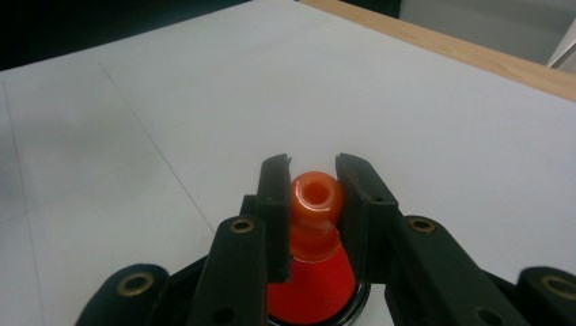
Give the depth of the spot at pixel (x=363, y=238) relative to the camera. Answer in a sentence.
The estimated depth of the spot at pixel (x=363, y=238) from the camera is 7.5 cm.
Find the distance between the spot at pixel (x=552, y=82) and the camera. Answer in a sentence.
The depth at the spot at pixel (x=552, y=82) is 29.9 cm.
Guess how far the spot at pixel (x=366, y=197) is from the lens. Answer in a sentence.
Looking through the camera, the spot at pixel (x=366, y=197) is about 7.4 cm away.
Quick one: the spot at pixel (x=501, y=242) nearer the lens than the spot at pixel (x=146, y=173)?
Yes
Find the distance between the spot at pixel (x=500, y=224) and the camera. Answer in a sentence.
Relative to the camera, the spot at pixel (x=500, y=224) sits at a depth of 17.1 cm.
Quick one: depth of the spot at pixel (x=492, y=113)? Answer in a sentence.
The camera is separated from the spot at pixel (x=492, y=113) by 24.4 cm.
